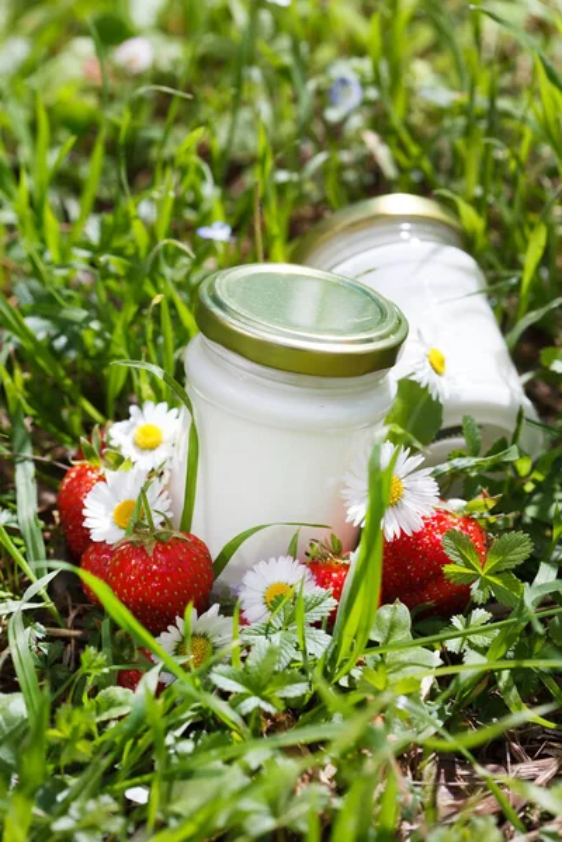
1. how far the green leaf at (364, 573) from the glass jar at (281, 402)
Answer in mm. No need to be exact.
58 millimetres.
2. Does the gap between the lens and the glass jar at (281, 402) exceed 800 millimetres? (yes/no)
No.
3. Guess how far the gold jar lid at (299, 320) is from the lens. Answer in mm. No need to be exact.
430 millimetres.
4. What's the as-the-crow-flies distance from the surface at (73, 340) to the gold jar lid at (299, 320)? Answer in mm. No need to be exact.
131 millimetres.
